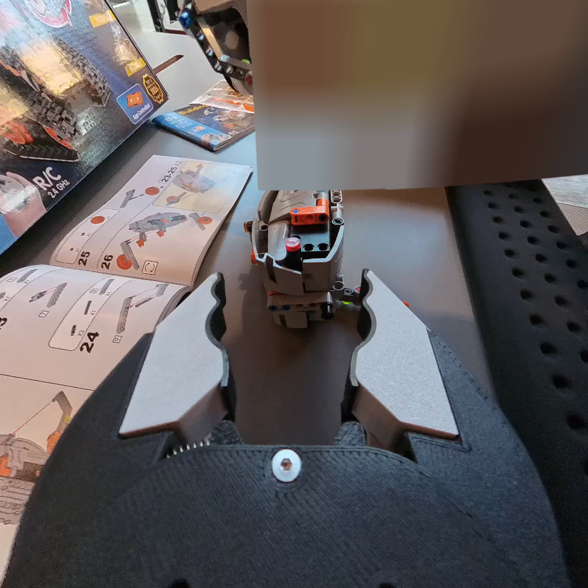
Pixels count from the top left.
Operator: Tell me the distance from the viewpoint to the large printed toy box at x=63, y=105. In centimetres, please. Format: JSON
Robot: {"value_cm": 23.0}
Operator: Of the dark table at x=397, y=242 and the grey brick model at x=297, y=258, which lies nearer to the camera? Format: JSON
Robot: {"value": "grey brick model"}
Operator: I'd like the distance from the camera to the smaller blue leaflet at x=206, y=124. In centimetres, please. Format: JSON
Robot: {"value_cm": 35.0}
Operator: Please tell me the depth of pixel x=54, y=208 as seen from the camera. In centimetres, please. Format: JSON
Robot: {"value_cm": 24.8}
